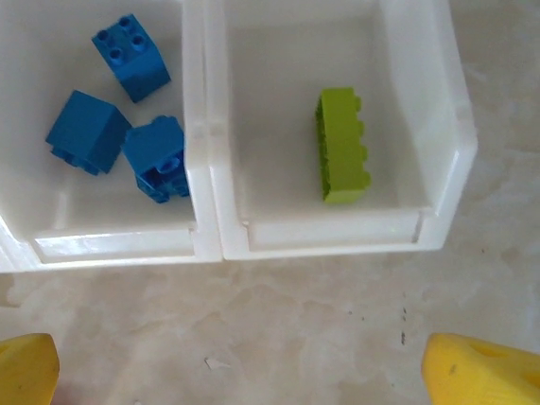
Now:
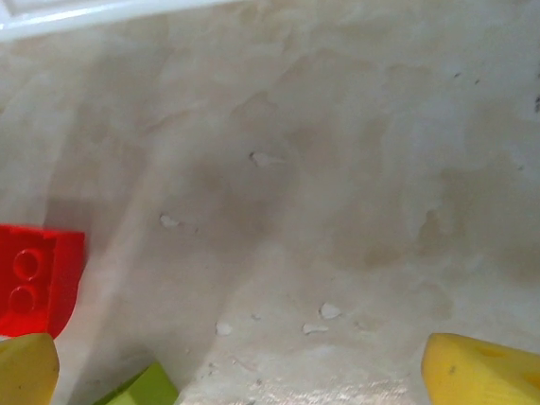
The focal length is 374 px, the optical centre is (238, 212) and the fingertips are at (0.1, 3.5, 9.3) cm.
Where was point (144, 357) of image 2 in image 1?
out of view
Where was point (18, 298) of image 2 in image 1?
out of view
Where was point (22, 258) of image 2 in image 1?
out of view
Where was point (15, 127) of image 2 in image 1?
[28, 319]
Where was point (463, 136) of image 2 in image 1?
[354, 358]
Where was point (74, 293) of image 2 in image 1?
out of view
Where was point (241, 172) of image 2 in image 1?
[197, 372]
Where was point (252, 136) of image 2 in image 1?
[207, 345]
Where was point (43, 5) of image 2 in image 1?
[65, 258]
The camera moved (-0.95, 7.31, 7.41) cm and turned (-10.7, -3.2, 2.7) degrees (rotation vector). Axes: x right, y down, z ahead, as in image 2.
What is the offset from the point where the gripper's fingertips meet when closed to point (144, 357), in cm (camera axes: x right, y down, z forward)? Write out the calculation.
Match in image 1: out of view, so can't triangulate
Estimated depth: about 17.4 cm
Right of the camera = (x - centre x) * depth / focal length = (144 - 238) * 17.4 / 374 = -4.4 cm
Down from the camera = (y - centre y) * depth / focal length = (357 - 212) * 17.4 / 374 = 6.7 cm
From the fingertips = (right, down, depth) - fingertips = (-4.4, 6.7, 17.4) - (0.1, 3.5, 9.3) = (-4.5, 3.2, 8.1) cm
Between the fingers? no
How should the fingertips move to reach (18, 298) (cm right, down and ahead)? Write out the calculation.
Match in image 1: out of view, so can't triangulate
Estimated depth: about 16.0 cm
Right of the camera = (x - centre x) * depth / focal length = (18 - 238) * 16.0 / 374 = -9.4 cm
Down from the camera = (y - centre y) * depth / focal length = (298 - 212) * 16.0 / 374 = 3.7 cm
From the fingertips = (right, down, depth) - fingertips = (-9.4, 3.7, 16.0) - (0.1, 3.5, 9.3) = (-9.5, 0.2, 6.7) cm
Between the fingers? no
